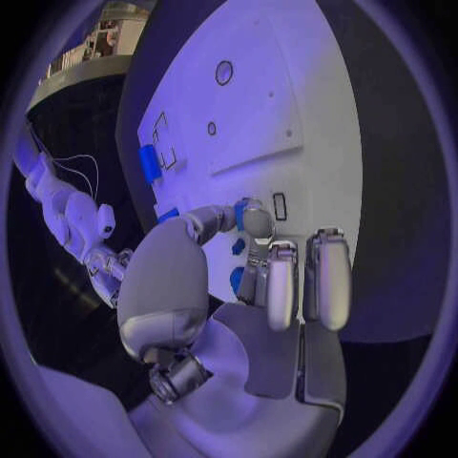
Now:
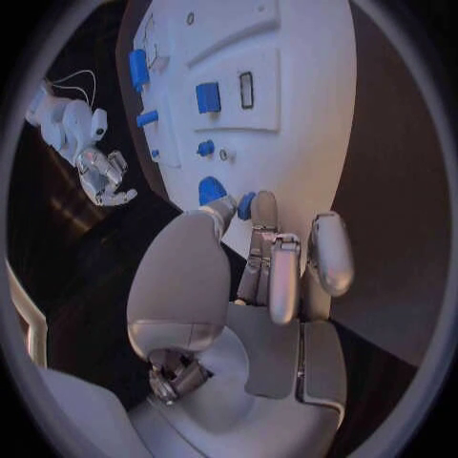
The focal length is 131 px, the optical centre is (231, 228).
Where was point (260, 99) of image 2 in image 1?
[292, 213]
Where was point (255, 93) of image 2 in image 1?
[287, 210]
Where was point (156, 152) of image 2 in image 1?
hidden
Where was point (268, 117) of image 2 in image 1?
[300, 227]
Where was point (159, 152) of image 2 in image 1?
hidden
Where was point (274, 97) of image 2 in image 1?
[304, 211]
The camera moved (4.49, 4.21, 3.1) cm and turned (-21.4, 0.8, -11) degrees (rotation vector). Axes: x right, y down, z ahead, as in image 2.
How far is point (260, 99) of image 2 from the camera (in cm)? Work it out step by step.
Same point in image 1: (292, 213)
Lens distortion: too large to triangulate
Depth ≈ 9.1 cm
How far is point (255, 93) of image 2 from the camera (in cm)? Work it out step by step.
Same point in image 1: (287, 210)
Lens distortion: too large to triangulate
Depth ≈ 9.1 cm
